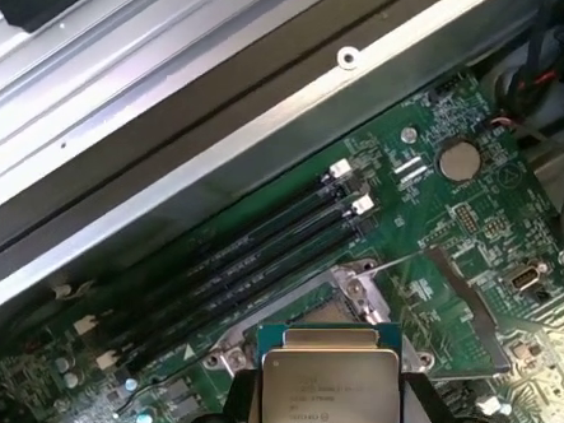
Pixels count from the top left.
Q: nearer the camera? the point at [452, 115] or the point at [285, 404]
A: the point at [285, 404]
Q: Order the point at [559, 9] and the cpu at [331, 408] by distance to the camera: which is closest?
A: the cpu at [331, 408]
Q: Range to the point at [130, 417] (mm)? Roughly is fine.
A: 259 mm
